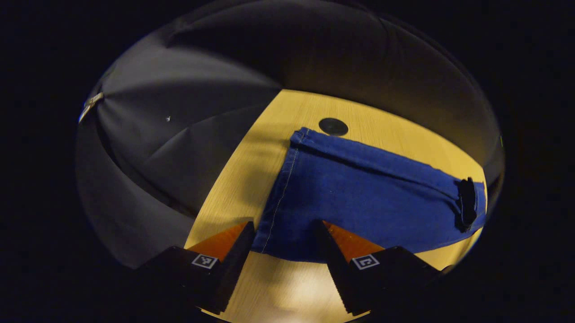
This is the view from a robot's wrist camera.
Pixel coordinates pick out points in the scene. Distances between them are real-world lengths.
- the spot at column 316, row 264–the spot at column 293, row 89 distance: 15.3 inches
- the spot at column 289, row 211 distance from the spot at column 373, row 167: 5.3 inches
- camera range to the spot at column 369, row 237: 4.9 inches
